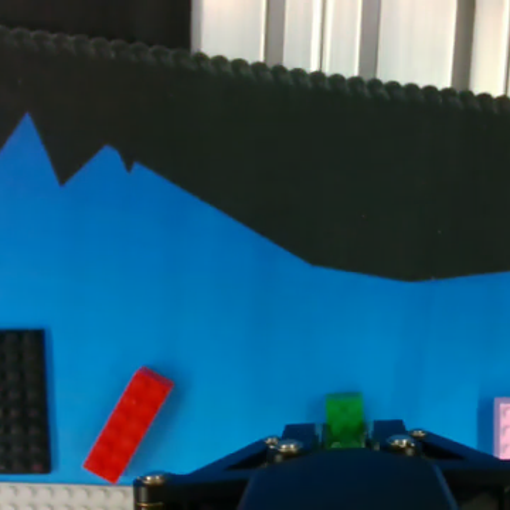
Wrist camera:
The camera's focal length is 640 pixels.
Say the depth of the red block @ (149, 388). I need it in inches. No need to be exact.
About 11 in.

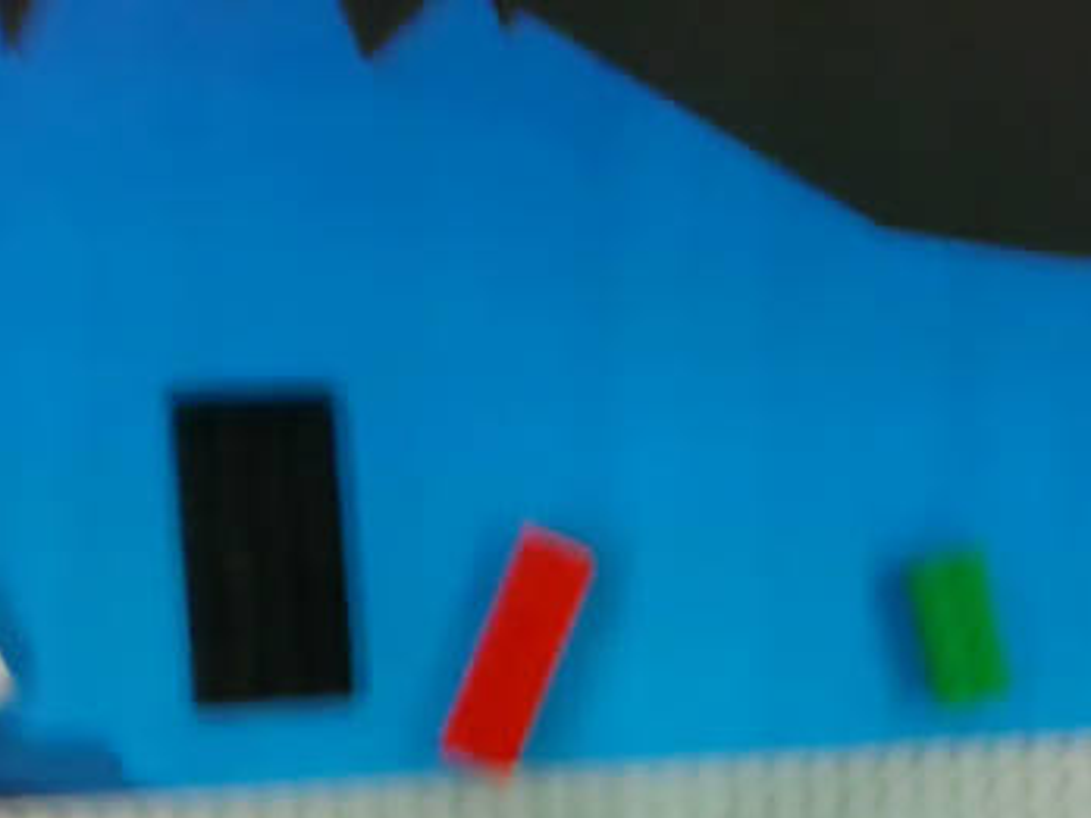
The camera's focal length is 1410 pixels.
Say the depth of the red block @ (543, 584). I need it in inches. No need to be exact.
About 11 in.

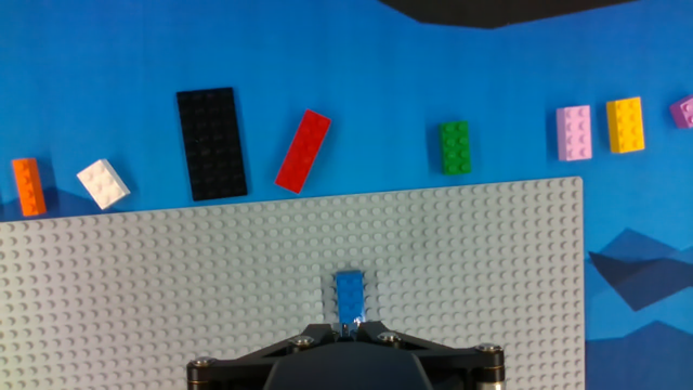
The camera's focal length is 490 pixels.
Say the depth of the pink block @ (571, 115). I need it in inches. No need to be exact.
About 12 in.

